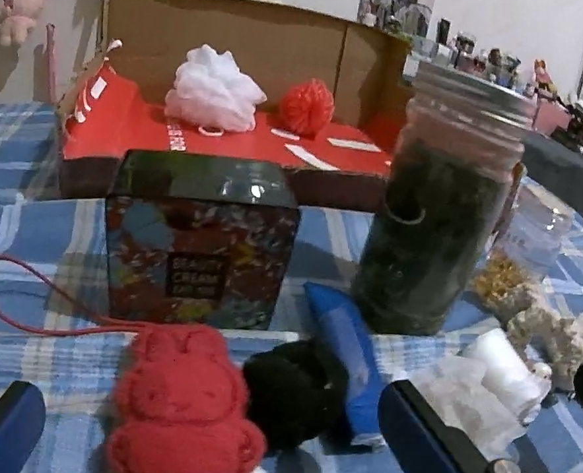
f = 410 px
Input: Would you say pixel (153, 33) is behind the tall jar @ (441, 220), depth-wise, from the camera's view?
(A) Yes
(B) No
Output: A
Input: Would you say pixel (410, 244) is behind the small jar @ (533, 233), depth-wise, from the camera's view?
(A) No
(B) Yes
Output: A
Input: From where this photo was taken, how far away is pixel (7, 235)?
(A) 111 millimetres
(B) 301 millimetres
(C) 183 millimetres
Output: C
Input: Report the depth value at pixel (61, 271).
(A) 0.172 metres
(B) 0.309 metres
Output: A
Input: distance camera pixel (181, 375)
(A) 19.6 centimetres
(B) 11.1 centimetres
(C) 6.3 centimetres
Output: B
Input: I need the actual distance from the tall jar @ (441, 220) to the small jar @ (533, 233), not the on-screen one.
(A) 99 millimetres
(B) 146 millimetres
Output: A
